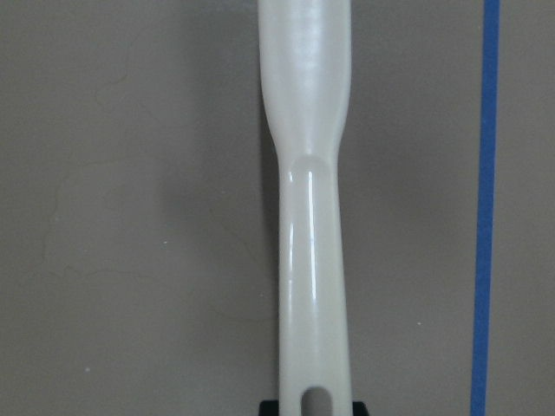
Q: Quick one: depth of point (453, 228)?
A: 25.9 centimeters
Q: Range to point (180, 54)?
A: 25.2 centimeters
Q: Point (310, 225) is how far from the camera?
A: 14.9 centimeters
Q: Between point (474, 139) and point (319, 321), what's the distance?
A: 18.0 centimeters
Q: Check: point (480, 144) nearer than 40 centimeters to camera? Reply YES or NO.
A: YES
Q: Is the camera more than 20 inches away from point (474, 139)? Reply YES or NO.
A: NO
